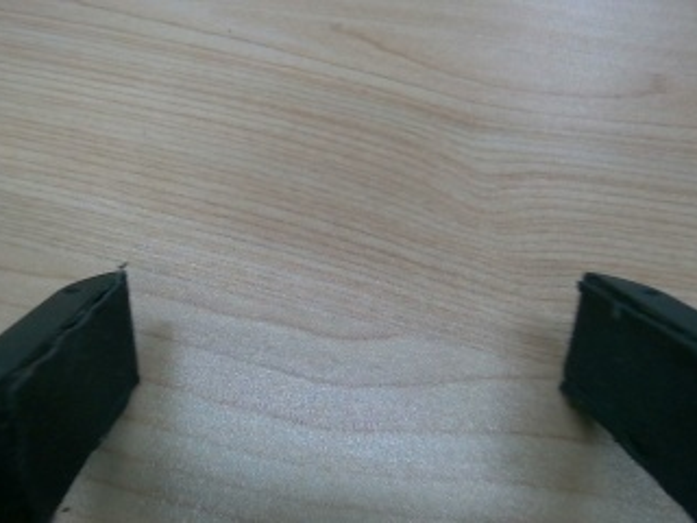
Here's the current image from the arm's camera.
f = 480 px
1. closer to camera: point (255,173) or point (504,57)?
point (255,173)
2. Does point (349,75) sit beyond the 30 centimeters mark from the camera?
no
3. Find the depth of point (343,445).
around 9.3 centimeters
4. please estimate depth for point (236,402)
around 9.5 centimeters
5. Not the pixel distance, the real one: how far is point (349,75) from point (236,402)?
around 9.6 centimeters
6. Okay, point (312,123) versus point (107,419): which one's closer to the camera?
point (107,419)
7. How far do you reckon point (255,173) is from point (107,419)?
around 6.9 centimeters
